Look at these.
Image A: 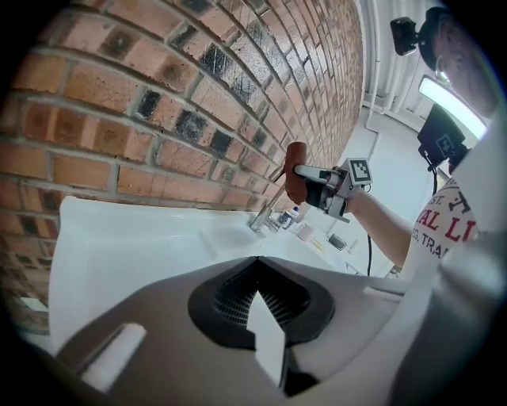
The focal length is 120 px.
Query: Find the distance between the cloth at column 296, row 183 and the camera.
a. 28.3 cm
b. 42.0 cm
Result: a
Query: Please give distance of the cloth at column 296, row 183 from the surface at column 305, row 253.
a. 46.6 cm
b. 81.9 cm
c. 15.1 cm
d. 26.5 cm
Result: a
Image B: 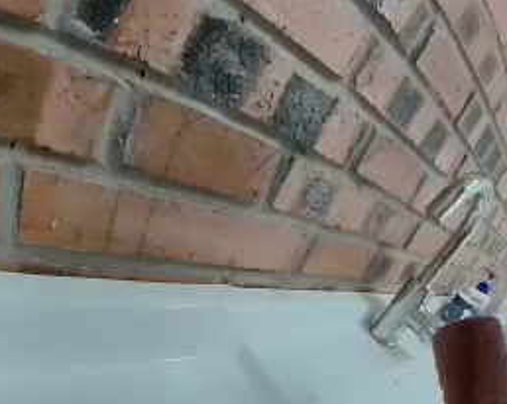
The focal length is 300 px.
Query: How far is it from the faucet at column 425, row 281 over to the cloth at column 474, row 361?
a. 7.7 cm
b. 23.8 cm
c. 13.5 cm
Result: b
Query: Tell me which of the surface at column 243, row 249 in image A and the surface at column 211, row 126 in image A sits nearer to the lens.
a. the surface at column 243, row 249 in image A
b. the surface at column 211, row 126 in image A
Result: b
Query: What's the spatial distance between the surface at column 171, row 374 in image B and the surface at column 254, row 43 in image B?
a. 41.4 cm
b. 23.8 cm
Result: b
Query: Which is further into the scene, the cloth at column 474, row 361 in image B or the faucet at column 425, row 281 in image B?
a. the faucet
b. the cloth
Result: a
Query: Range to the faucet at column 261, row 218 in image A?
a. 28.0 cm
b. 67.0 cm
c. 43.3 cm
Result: c
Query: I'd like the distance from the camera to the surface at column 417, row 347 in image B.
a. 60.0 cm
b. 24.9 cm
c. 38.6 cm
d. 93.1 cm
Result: c
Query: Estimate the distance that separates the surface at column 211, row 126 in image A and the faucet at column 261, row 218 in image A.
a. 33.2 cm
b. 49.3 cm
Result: a
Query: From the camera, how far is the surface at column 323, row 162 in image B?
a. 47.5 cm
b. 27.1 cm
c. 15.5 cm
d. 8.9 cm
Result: b
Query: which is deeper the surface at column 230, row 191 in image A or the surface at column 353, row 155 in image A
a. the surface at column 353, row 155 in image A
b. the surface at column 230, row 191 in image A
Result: a
